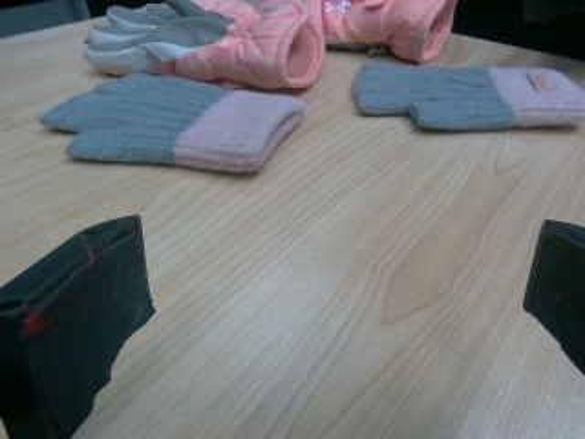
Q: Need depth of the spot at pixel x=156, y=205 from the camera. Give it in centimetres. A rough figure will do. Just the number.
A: 20
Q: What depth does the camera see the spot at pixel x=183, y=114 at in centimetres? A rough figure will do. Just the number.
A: 25
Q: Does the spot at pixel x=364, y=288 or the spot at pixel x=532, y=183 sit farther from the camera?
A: spot at pixel x=532, y=183
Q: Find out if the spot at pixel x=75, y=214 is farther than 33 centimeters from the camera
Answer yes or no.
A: No
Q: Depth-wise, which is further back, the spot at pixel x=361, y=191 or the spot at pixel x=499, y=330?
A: spot at pixel x=361, y=191
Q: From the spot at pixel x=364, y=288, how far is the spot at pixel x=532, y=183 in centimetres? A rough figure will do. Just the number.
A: 13
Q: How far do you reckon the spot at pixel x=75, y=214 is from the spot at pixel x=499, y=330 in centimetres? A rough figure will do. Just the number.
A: 19
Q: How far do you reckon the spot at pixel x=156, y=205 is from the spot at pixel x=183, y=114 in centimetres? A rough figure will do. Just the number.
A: 7
